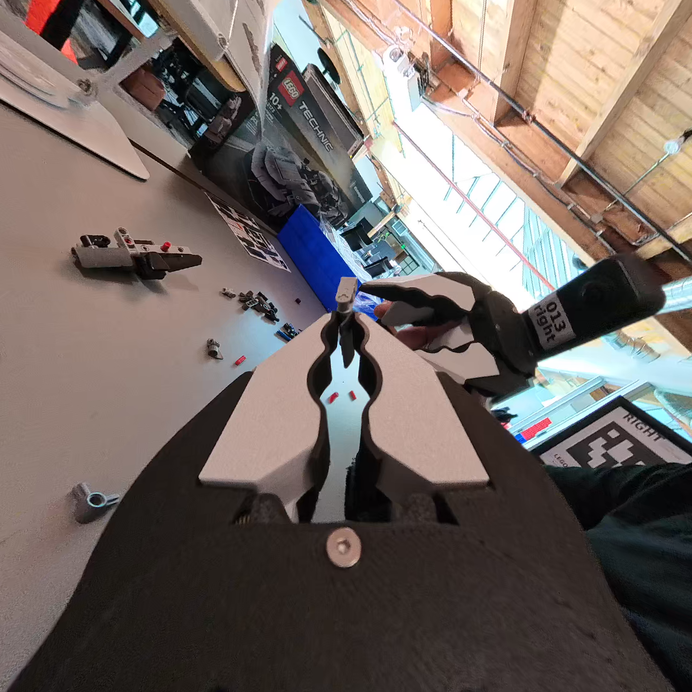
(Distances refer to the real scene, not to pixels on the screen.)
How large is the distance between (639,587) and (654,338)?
522.3cm

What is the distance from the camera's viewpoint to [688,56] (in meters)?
2.081

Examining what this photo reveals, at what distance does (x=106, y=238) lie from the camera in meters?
0.212

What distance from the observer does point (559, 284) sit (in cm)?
478.8

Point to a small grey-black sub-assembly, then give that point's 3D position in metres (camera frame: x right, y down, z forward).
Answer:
(134, 254), at (-0.165, -0.071, 0.227)

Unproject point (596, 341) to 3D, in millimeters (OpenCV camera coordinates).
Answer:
(3946, -77, 4570)

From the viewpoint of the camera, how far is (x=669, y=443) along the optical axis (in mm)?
717

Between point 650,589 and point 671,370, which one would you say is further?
point 671,370

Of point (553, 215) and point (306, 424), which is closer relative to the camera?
point (306, 424)

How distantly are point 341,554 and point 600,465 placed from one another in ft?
3.445

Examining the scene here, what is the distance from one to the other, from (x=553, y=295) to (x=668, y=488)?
244mm

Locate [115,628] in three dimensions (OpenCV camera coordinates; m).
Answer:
(-0.032, 0.040, 0.041)

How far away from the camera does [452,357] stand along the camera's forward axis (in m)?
0.188

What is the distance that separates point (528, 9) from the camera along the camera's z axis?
2712mm

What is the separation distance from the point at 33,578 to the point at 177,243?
0.314 m

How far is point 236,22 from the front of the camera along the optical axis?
1.156 ft

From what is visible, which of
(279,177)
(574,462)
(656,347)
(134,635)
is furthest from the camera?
(656,347)

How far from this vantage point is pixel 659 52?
212.5 cm

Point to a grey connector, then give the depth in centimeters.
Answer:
(92,500), 12.5 centimeters
